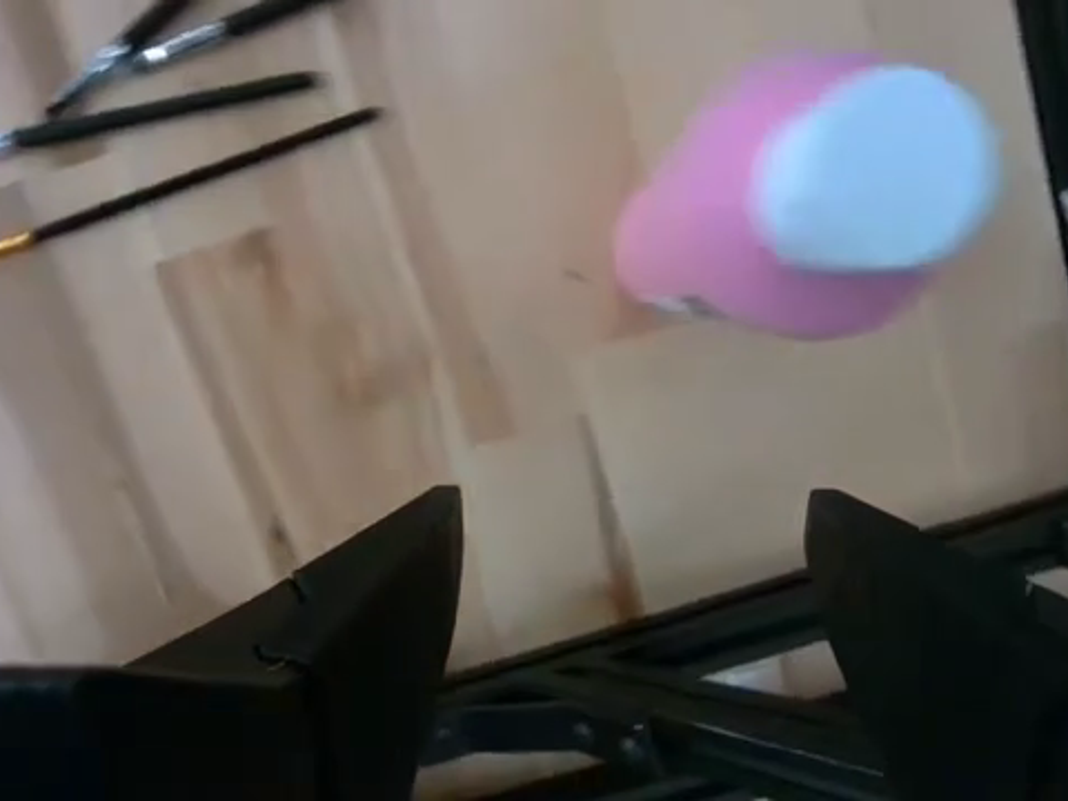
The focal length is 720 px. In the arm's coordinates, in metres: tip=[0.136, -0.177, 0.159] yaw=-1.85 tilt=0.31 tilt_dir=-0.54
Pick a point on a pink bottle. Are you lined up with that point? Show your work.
Pink bottle: pixel (822, 190)
Going straight down, the gripper lands at: (561, 438)
Error right in the picture ~ 0.027 m
Error up in the picture ~ 0.050 m
Picture right, in the arm's axes = (cos(yaw), sin(yaw)) = (cos(-1.85), sin(-1.85)) = (-0.276, -0.961)
Picture up, in the arm's axes = (-sin(yaw), cos(yaw)) = (0.961, -0.276)
Move = error right * picture right + error up * picture up = 0.027 * (-0.276, -0.961) + 0.050 * (0.961, -0.276) = (0.041, -0.040) m
Goal = tip + move = (0.136, -0.177) + (0.041, -0.040) = (0.177, -0.217) m
Length of the move = sqrt(0.041**2 + (-0.040)**2) = 0.057 m
Lined up (within 0.02 m)? 0.057 >= 0.02, so no
